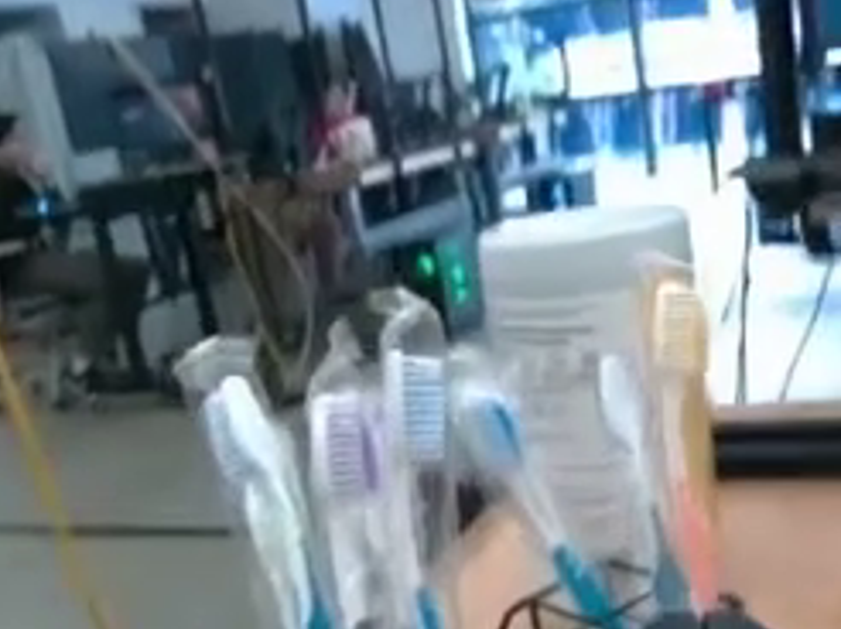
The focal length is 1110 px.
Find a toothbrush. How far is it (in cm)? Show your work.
Pixel: (487, 415)
Endpoints: (463, 381), (595, 628)
Size in pixels = √((595 − 463)² + (628 − 381)²) = 280 px
True size ≈ 9.7 cm
Distance from the camera = focal length × true size / size in pixels = 1110 × 9.7 / 280 = 38.5 cm
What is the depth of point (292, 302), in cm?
472.2
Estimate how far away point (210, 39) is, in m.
4.621
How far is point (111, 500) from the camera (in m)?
3.514
